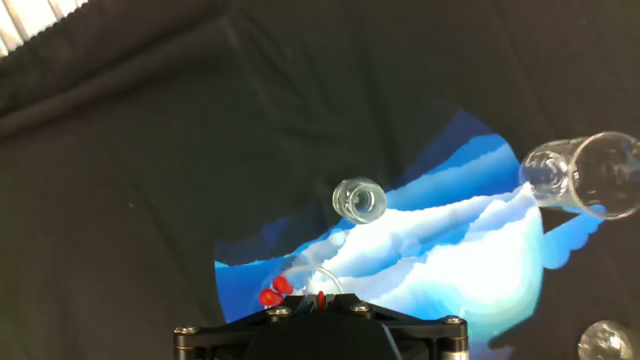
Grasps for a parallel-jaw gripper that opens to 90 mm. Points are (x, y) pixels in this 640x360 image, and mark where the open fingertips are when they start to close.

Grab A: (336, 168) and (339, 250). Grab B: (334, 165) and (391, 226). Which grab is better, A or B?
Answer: B

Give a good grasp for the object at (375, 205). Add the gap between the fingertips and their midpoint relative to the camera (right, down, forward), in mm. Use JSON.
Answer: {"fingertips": [[350, 231], [369, 169]], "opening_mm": 65, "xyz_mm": [36, 14, 450]}

